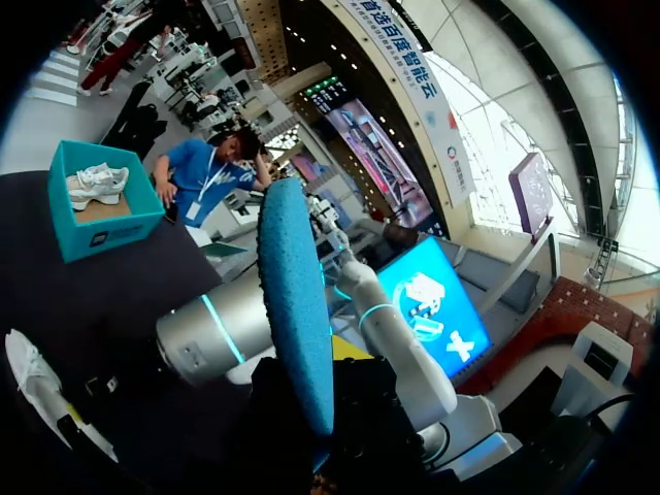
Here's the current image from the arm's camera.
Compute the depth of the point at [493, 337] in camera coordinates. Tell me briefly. The z-distance from the camera to the point at [493, 337] is 73.7 inches.
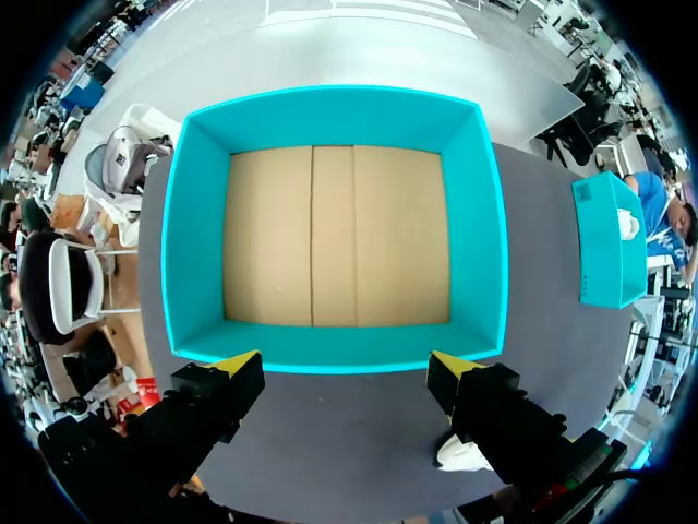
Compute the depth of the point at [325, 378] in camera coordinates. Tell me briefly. The z-distance from the camera to the point at [325, 378] is 13.3 inches.
